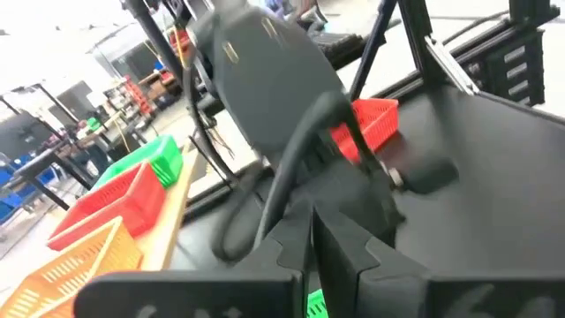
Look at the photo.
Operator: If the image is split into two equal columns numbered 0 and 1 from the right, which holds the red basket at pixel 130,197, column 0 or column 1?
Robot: column 1
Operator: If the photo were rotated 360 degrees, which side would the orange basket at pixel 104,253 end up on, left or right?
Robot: left
